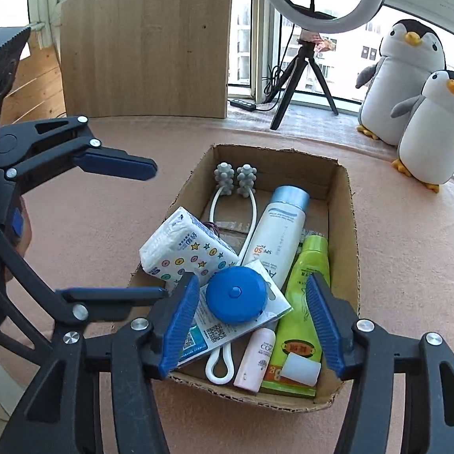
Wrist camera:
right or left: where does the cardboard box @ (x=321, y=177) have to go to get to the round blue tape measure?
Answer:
Left
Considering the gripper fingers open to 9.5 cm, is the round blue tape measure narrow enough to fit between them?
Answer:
Yes
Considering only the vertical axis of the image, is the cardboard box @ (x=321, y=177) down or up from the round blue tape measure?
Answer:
Up
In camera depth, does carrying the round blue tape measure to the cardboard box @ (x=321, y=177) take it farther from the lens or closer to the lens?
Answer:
Farther
